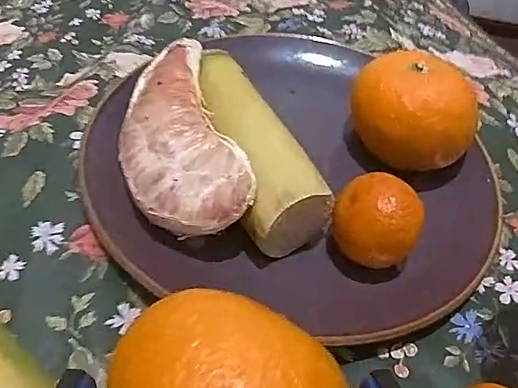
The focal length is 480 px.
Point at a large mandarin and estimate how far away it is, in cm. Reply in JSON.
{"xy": [414, 111], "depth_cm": 19.5}
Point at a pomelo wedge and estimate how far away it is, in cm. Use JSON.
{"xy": [182, 164], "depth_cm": 17.9}
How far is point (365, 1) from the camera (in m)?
0.38
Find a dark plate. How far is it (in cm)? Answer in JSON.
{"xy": [299, 298], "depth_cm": 17.9}
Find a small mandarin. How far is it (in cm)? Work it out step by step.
Position in the image: (378, 217)
Endpoints: (361, 266), (392, 174)
Apparent size = √((392 - 361)² + (266 - 174)²) = 97 px
Actual size ≈ 3.7 cm
Depth = focal length × actual size / apparent size = 480 × 3.7 / 97 = 18.3 cm
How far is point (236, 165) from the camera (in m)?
0.17
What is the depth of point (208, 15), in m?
0.38
